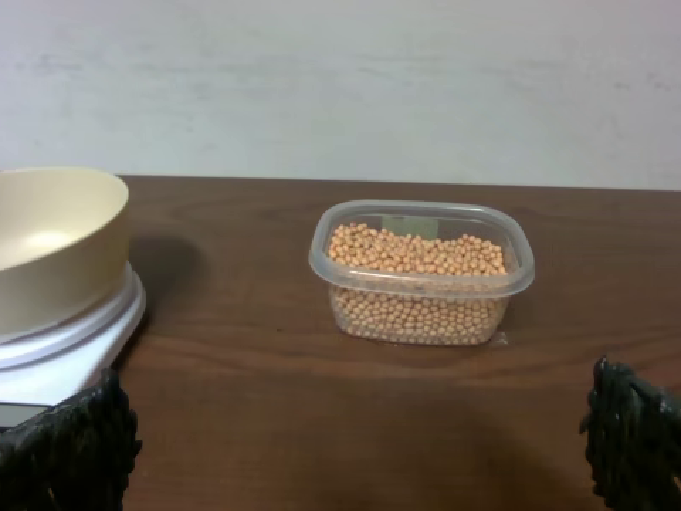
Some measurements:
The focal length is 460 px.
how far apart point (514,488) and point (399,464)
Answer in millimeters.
63
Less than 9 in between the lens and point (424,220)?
No
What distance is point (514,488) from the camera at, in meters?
0.248
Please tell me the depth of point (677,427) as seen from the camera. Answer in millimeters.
67
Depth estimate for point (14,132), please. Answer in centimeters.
61.6
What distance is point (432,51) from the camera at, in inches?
20.8
